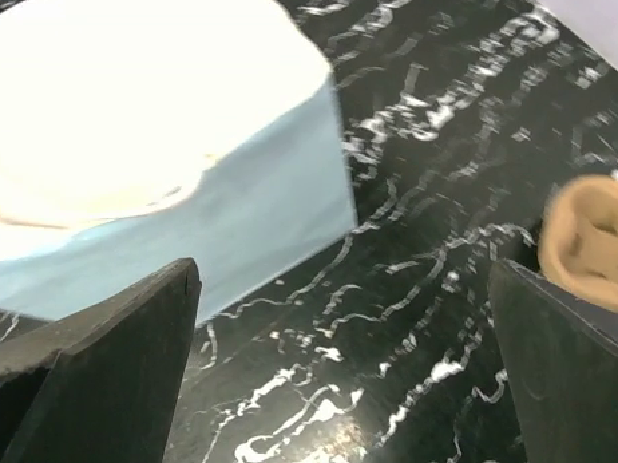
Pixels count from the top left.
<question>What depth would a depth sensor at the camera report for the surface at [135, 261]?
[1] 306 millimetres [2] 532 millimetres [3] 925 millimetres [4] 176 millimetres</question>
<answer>1</answer>
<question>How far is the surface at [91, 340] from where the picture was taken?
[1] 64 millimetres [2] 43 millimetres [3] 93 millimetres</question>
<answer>3</answer>
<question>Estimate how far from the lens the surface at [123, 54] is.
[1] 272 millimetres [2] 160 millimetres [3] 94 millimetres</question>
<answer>1</answer>
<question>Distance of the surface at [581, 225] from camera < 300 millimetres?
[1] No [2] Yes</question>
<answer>1</answer>
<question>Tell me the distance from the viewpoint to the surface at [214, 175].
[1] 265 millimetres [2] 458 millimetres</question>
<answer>1</answer>
